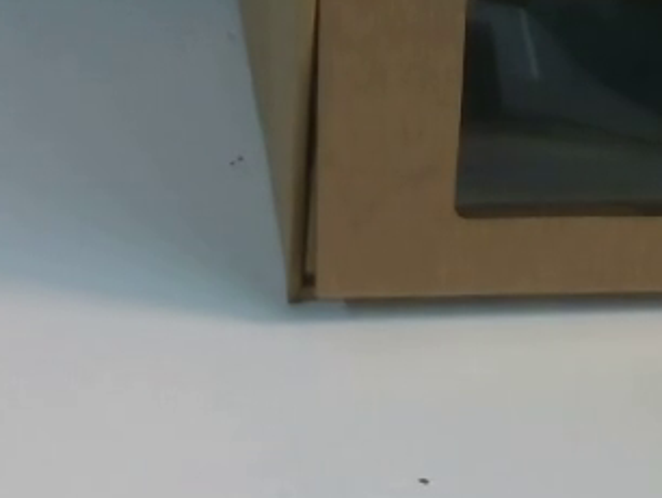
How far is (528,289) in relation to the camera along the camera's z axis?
446mm

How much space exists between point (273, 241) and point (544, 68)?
0.403ft

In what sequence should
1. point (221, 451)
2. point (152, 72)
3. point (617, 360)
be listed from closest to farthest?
point (221, 451) < point (617, 360) < point (152, 72)

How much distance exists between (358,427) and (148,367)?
0.070 metres

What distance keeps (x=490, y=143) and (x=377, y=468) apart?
11.6 centimetres

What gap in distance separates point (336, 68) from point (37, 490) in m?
0.151

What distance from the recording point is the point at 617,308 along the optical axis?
0.451m

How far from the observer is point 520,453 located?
1.245 feet

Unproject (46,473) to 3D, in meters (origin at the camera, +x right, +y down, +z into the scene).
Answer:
(-0.077, 0.062, 0.365)

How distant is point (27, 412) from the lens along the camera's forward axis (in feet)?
1.275

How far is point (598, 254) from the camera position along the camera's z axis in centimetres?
44.4

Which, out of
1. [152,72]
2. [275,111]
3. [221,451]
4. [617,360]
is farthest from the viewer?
[152,72]

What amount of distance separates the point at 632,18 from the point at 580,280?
9.0 centimetres

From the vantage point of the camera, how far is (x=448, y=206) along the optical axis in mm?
428

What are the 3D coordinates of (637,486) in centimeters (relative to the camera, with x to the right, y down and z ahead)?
(8.7, 6.8, 36.7)

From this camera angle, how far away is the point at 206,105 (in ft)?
1.910

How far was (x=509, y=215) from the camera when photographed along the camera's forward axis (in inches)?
17.10

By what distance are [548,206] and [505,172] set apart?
0.020m

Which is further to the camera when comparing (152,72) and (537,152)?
(152,72)

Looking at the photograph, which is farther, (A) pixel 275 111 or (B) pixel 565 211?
(A) pixel 275 111

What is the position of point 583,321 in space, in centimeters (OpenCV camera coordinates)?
(8.6, 2.4, 44.4)

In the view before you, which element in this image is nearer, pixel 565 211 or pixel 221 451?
pixel 221 451

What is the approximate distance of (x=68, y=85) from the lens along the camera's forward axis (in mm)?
592
